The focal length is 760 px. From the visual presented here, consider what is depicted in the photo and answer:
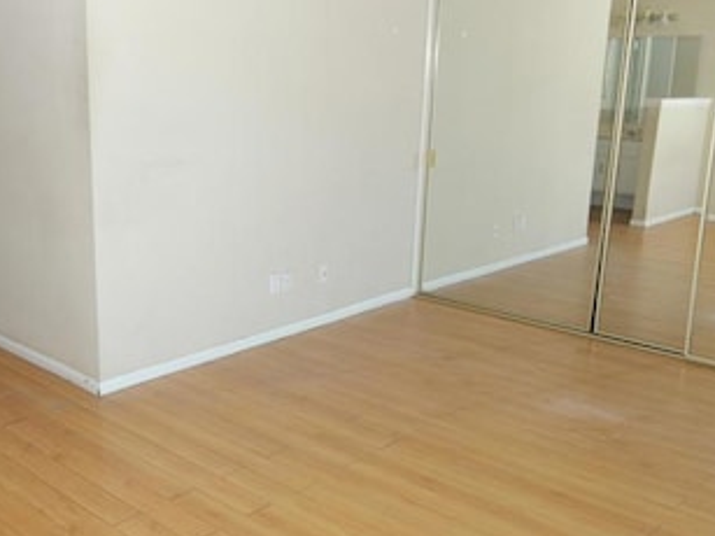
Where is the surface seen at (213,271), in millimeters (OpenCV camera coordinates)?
(-801, 20, 4094)

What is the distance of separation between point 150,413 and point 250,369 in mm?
767

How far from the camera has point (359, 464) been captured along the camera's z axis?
322 centimetres

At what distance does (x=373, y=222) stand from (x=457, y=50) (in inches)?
55.0

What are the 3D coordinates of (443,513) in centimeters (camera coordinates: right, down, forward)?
(30, 92, 292)

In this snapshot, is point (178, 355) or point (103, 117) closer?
point (103, 117)

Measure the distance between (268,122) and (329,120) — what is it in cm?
54

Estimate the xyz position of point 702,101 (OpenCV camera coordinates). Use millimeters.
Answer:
(2276, -1128, 5691)

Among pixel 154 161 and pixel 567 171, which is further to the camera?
pixel 567 171

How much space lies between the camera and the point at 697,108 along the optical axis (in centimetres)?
568

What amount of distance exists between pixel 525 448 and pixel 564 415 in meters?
0.47

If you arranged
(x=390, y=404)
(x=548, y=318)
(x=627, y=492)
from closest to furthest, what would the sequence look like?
(x=627, y=492)
(x=390, y=404)
(x=548, y=318)

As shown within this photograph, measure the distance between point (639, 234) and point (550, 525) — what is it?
417 cm

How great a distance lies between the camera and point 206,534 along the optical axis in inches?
103

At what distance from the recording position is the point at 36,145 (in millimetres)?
3599

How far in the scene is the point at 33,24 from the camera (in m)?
3.45

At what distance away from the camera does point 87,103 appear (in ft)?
10.9

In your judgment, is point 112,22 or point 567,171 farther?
point 567,171

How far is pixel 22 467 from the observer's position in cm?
291

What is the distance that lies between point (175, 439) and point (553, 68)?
14.0 feet

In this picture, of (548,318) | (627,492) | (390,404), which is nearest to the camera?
(627,492)

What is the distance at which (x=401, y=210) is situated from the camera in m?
5.46

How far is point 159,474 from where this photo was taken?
2978 mm
